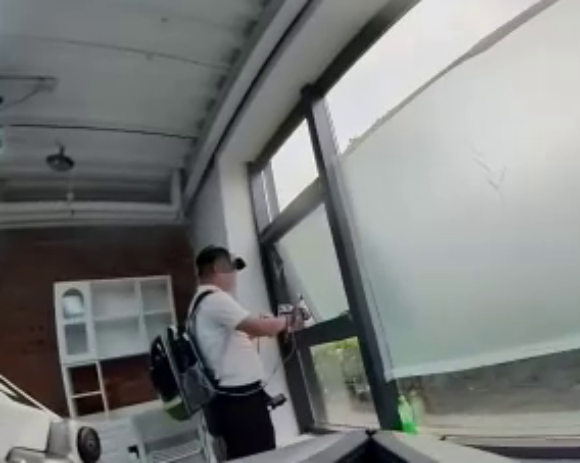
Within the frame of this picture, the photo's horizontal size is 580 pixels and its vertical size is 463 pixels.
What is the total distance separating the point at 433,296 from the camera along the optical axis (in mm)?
1166

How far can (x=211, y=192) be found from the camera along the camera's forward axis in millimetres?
2607

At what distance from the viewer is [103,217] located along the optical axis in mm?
2705

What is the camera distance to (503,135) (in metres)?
0.93

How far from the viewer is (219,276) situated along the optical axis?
1721 mm

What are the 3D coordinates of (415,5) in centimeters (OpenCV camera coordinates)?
(53.4, -113.7, 129.6)

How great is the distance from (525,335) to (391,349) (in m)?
0.68

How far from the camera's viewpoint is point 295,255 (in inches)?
85.25

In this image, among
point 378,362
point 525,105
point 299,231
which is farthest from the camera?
point 299,231

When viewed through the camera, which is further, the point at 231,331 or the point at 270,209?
the point at 270,209

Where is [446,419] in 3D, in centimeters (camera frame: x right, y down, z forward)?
(66.1, 83.4, 108.5)

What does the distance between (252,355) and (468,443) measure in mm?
1093

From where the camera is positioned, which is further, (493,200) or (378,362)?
(378,362)

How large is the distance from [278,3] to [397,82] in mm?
766

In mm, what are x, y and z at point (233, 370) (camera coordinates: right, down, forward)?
(-292, 651, 1424)

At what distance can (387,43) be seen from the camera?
1477 mm

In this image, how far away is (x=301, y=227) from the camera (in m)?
2.10

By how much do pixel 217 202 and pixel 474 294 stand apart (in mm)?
1970

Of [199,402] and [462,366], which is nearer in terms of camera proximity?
[462,366]

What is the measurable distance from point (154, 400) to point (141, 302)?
819 millimetres

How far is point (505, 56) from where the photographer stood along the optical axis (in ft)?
2.99

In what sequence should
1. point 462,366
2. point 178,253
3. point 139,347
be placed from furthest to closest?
point 178,253 > point 139,347 > point 462,366

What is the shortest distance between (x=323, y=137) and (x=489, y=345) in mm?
1380
